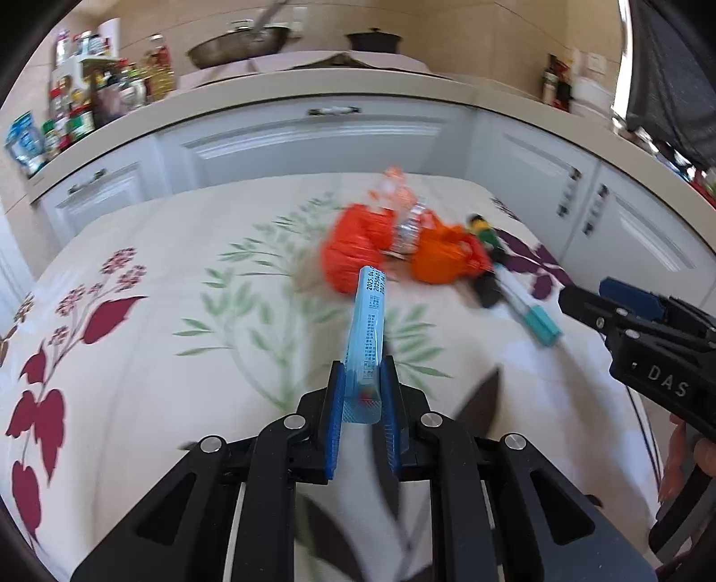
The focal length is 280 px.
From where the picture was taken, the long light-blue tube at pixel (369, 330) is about 0.134 metres away.
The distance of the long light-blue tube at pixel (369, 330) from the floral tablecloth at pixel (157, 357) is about 0.149 metres.
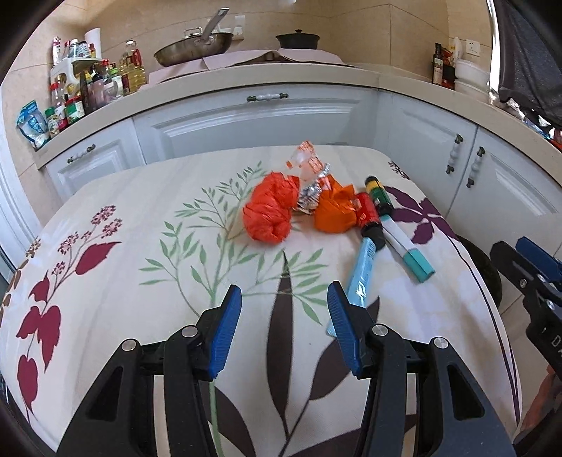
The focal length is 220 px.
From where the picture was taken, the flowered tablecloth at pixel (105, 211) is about 0.274 metres away.
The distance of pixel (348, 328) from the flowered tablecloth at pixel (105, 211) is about 0.392 metres.
